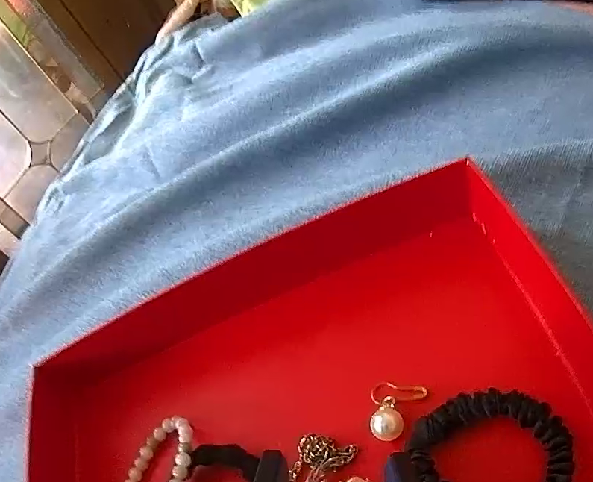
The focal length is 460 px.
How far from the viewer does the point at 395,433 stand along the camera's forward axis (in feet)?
0.475

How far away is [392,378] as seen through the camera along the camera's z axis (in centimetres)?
16.3

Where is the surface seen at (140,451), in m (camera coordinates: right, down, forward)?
(-0.071, 0.090, 0.179)

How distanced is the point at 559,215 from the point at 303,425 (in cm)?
14.8

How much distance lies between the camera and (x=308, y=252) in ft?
0.650

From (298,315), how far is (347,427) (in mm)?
57

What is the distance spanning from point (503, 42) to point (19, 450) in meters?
0.392

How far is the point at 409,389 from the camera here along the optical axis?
0.157m

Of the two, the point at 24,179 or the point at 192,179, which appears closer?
the point at 192,179

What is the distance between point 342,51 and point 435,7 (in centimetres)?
10.8

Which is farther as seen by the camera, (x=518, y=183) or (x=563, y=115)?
(x=563, y=115)

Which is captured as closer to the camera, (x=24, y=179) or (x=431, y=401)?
(x=431, y=401)

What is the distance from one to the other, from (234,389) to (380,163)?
14.5 cm

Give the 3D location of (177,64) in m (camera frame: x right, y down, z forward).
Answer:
(-0.124, -0.190, 0.447)

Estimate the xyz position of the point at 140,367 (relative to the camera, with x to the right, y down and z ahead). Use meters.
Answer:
(-0.080, 0.061, 0.216)

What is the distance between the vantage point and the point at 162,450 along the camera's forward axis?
7.09 inches

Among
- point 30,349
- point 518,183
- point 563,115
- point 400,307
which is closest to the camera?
point 400,307

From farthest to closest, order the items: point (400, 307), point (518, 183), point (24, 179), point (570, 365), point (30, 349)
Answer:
point (24, 179)
point (30, 349)
point (518, 183)
point (400, 307)
point (570, 365)

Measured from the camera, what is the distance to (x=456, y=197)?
0.624 ft

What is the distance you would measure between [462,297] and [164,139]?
26.1 cm

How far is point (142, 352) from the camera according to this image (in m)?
0.215

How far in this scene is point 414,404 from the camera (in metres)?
0.153

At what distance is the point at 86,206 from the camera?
0.372 meters
